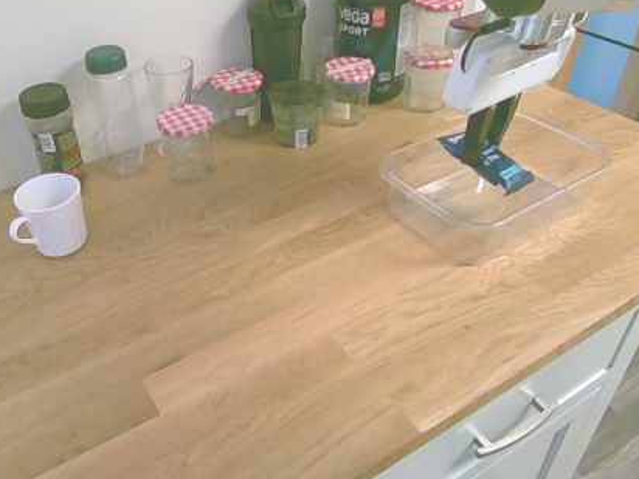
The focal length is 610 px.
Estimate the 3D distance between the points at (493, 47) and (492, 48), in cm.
0.4
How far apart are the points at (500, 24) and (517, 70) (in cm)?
6.9
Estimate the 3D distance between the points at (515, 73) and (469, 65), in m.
0.08
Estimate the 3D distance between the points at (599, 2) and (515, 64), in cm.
14.7
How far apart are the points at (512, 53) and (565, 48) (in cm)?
12.1
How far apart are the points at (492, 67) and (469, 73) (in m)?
0.03
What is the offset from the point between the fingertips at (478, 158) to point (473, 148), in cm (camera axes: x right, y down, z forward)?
-1.7, -1.1, -2.7
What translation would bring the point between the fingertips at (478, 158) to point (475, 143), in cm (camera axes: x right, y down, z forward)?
-1.7, -1.6, -3.3
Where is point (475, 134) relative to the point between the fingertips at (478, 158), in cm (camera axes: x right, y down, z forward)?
-2.0, -2.7, -4.0
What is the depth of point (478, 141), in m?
0.74
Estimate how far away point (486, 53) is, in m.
0.63
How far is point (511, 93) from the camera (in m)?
0.70
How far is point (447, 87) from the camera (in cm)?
66.6
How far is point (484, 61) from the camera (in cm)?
63.2
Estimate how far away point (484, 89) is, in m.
0.66
